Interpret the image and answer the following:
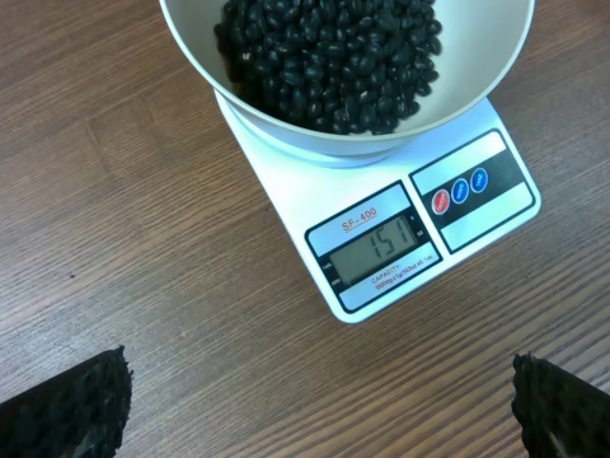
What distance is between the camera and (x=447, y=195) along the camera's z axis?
0.248 m

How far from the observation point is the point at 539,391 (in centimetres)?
8.7

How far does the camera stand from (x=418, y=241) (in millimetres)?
246

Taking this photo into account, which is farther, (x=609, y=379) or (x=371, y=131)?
(x=609, y=379)

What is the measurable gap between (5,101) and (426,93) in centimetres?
26.3

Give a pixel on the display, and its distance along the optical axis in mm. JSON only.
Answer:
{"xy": [371, 255], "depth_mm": 243}

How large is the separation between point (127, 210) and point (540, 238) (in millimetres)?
270

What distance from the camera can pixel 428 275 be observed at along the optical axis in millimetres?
245

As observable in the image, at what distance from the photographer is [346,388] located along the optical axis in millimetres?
250

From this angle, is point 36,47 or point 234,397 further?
point 36,47

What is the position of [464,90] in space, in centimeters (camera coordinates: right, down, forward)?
(7.9, -6.9, 19.9)

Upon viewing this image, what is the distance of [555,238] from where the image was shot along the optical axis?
26.7cm

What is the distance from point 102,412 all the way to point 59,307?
0.198m

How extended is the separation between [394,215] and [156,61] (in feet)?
0.613

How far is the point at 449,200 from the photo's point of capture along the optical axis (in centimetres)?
24.8

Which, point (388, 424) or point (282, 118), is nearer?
point (282, 118)

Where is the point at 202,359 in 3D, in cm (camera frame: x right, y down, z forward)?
(-6.1, 7.8, 25.1)

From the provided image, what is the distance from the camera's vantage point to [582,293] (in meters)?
0.262
